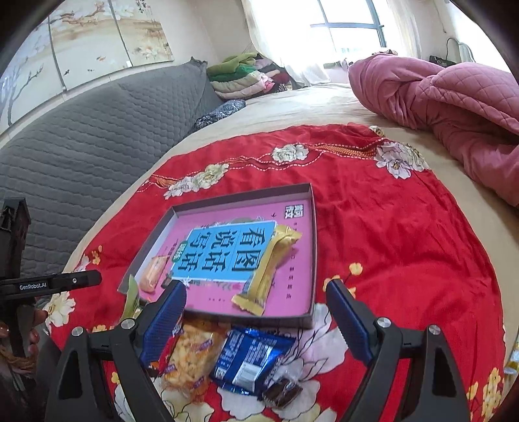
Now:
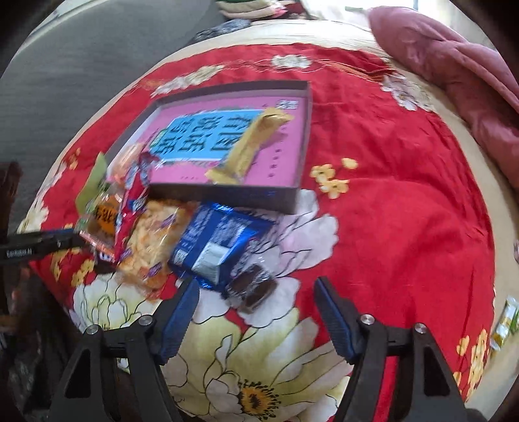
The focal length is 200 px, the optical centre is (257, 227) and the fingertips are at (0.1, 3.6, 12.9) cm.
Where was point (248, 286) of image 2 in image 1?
[279, 394]
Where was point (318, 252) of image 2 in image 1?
[333, 359]
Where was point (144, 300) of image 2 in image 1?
[190, 403]
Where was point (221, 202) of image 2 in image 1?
[248, 325]
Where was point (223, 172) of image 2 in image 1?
[247, 298]
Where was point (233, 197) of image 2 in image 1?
[259, 323]
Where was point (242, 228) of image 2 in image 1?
[270, 349]
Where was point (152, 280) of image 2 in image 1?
[197, 390]
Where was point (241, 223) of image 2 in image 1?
[268, 345]
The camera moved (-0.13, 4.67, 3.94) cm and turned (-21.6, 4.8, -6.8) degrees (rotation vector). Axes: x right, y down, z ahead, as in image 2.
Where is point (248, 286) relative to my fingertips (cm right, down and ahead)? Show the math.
Match in image 1: (279, 394)
Lens distortion: too large to triangulate
Depth by eye: about 12.7 cm
Right of the camera: about -0.6 cm
Down from the camera: about 3.9 cm
From the fingertips = (right, down, depth) - fingertips = (-0.6, 3.9, 12.7) - (0.1, 3.6, 12.9) = (-0.7, 0.3, -0.2) cm
Between the fingers? yes
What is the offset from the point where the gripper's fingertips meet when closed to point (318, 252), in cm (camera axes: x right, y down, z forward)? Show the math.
Match in image 1: (333, 359)
Lens distortion: too large to triangulate
Depth by eye: about 14.6 cm
Right of the camera: about 4.7 cm
Down from the camera: about 1.9 cm
From the fingertips = (right, down, depth) - fingertips = (4.7, 1.9, 14.6) - (0.1, 3.6, 12.9) = (4.6, -1.7, 1.7) cm
Between the fingers? no
